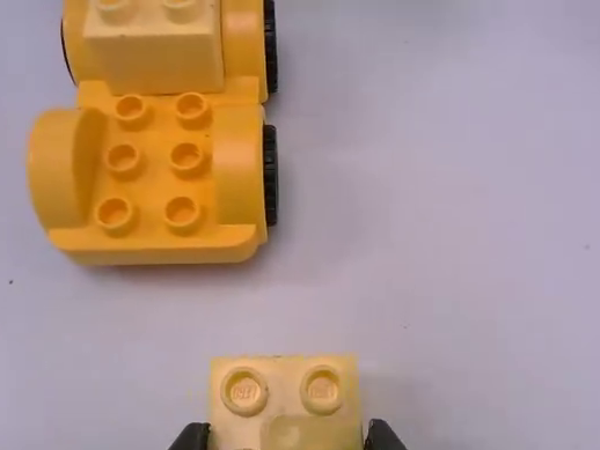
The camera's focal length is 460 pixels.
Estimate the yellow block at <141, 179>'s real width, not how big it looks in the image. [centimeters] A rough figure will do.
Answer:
5 centimeters
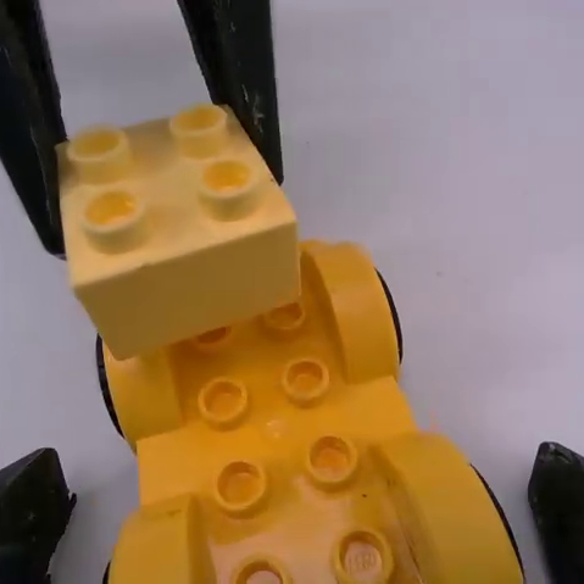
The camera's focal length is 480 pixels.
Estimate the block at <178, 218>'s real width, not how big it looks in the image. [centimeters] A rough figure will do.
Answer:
3 centimeters
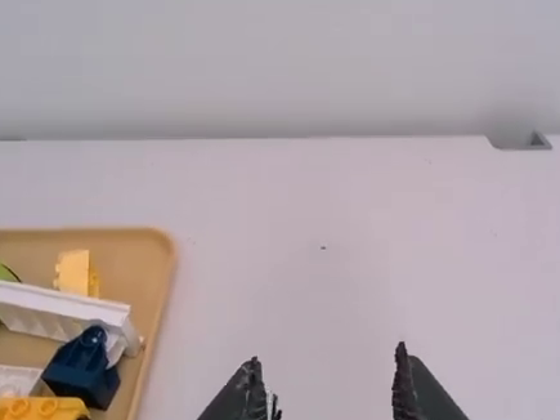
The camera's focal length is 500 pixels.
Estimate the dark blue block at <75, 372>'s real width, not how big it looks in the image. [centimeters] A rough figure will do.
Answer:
4 centimeters
